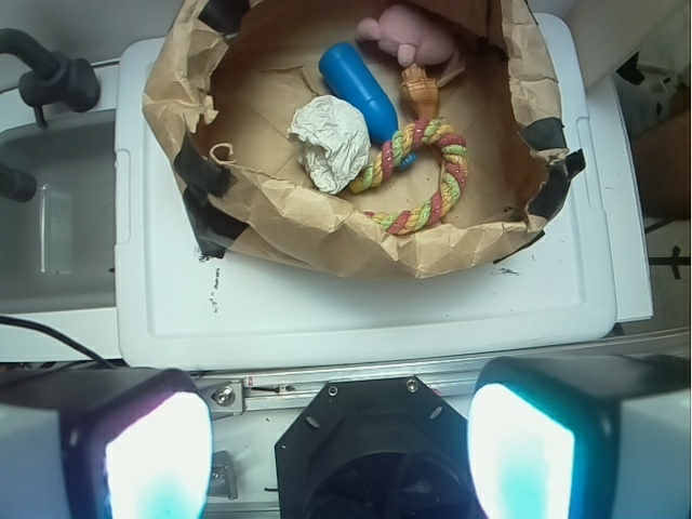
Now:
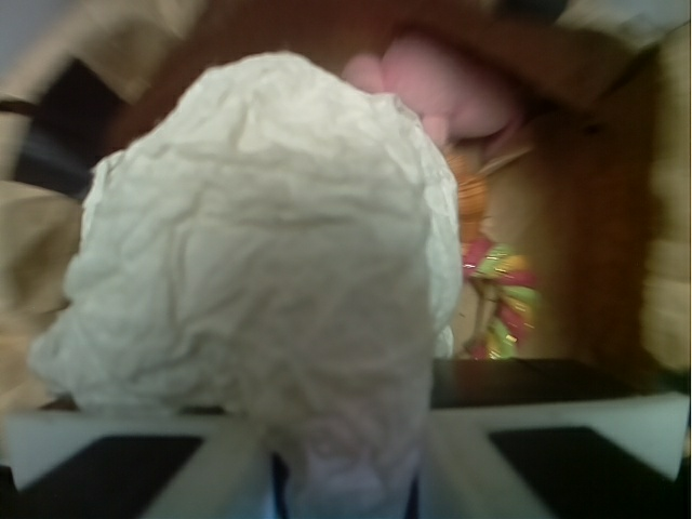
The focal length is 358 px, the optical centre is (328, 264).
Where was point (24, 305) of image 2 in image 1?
[189, 82]
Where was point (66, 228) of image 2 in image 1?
[214, 55]
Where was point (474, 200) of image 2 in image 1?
[430, 91]
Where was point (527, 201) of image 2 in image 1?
[469, 107]
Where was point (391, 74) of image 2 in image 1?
[382, 23]
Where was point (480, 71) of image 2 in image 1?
[433, 22]
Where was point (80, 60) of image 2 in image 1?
out of view
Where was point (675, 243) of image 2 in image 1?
[514, 60]
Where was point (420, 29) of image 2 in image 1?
[398, 0]
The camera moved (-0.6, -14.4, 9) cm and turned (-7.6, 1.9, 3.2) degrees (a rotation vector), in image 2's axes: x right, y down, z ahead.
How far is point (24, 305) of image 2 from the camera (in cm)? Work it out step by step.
Same point in image 1: (189, 82)
Lens distortion: too large to triangulate
Depth by eye ≈ 10.0 cm
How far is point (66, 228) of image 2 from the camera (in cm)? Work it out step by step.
Same point in image 1: (214, 55)
Lens distortion: too large to triangulate
Depth by eye ≈ 10.6 cm
